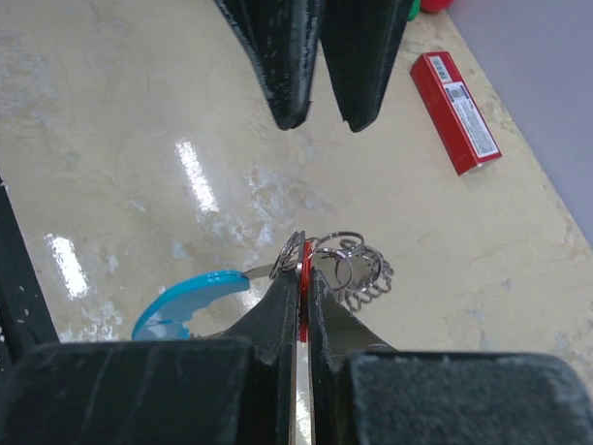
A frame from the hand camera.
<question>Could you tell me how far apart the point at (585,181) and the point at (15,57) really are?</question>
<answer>Around 78.2 cm.</answer>
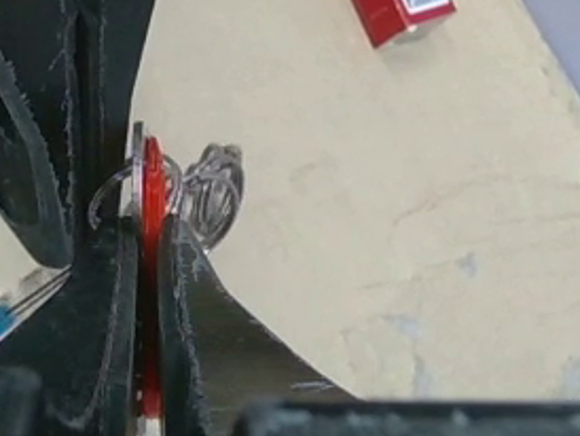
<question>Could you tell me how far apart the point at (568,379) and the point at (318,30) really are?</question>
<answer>Around 30.3 cm.</answer>
